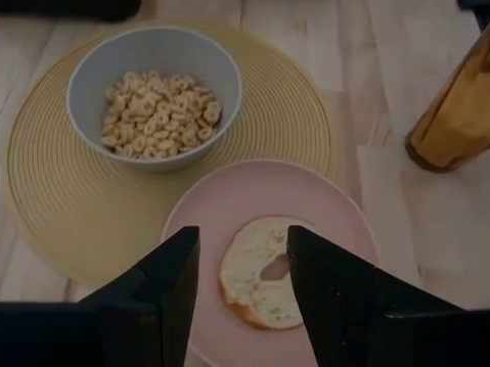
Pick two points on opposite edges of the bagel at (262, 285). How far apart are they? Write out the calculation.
Actual size ~ 9.9 cm
Endpoints: (256, 327), (273, 216)
Apparent size = sqrt((273 - 256)**2 + (327 - 216)**2) = 112 px
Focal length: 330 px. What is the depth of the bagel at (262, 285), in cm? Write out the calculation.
Depth = focal length * actual size / apparent size = 330 * 9.9 / 112 = 29.2 cm
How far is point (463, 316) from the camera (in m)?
0.04
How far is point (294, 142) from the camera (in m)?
0.37
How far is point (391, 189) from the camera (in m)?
0.35
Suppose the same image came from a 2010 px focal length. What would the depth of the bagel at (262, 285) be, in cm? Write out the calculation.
Depth = focal length * actual size / apparent size = 2010 * 9.9 / 112 = 177.7 cm
